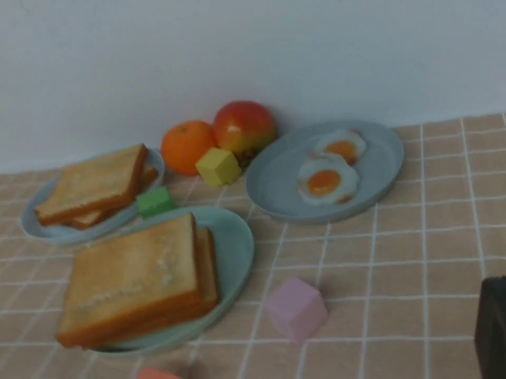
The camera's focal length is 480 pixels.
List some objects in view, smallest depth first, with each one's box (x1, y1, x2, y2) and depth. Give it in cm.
- purple block: [265, 277, 328, 344]; 37.2 cm
- toast slice: [55, 214, 219, 348]; 40.9 cm
- green plate: [94, 207, 254, 357]; 49.1 cm
- fried egg: [297, 152, 360, 206]; 53.3 cm
- green block: [137, 187, 177, 219]; 53.6 cm
- yellow block: [196, 148, 241, 186]; 57.1 cm
- light blue plate: [21, 149, 165, 244]; 57.3 cm
- gray plate: [246, 120, 404, 224]; 57.3 cm
- toast slice: [34, 144, 148, 226]; 57.7 cm
- red apple: [213, 101, 276, 167]; 57.9 cm
- fried egg: [313, 129, 366, 165]; 58.1 cm
- orange fruit: [160, 120, 216, 176]; 59.2 cm
- toast slice: [65, 166, 158, 230]; 61.2 cm

